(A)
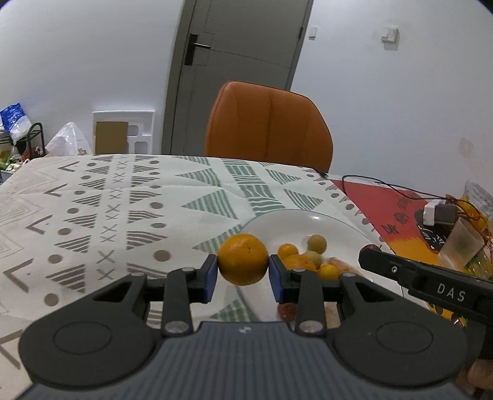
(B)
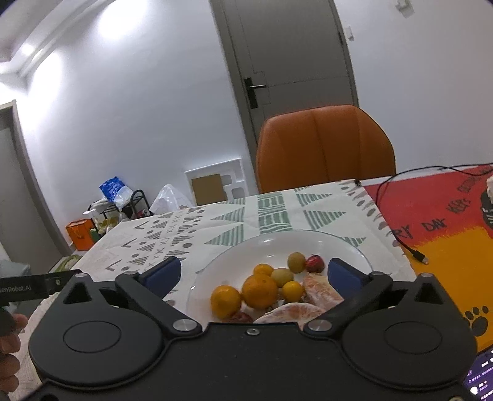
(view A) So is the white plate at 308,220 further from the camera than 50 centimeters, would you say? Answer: no
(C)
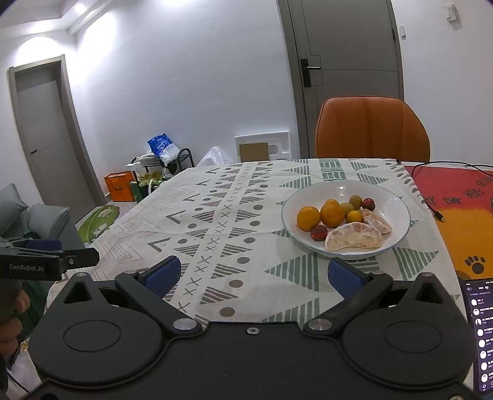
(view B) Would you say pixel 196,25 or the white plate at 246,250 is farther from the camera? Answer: pixel 196,25
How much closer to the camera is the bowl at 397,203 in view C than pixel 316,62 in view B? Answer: 104.3 centimeters
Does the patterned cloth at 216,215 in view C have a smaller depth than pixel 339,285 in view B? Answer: no
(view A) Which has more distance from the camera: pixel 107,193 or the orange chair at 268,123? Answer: the orange chair at 268,123
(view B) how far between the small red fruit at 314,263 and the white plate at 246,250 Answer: 9.6 centimeters
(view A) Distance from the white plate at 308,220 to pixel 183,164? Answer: 24.9 centimeters
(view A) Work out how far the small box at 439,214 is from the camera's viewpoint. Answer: 43.7 centimeters
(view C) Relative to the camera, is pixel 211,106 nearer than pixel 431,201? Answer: no
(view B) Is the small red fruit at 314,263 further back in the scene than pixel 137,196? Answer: no
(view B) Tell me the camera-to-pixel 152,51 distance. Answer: 137.0 centimeters
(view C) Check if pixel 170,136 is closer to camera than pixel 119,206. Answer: yes
